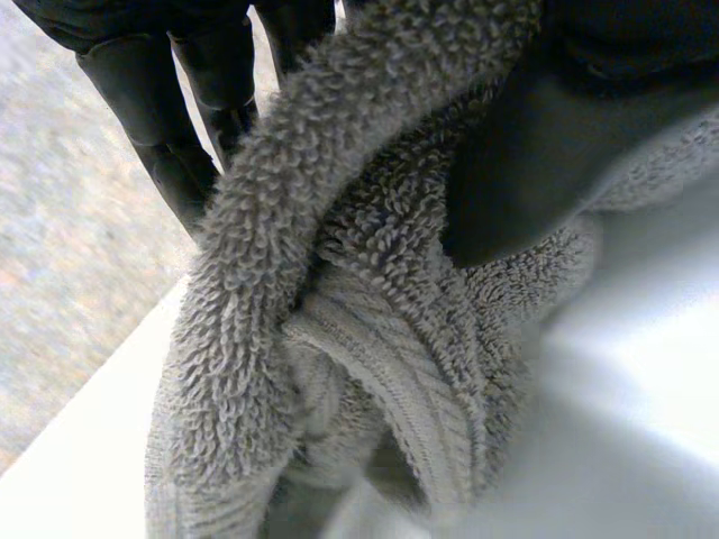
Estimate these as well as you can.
closer to camera (the spot at [81, 228] vs the spot at [111, 486]) - The spot at [111, 486]
the spot at [52, 457] depth - 444 mm
farther from viewpoint the spot at [44, 46] vs the spot at [87, 502] - The spot at [44, 46]
range to the spot at [23, 104] - 465 mm
straight-line distance the spot at [34, 468] to the spot at [81, 228] - 263 mm
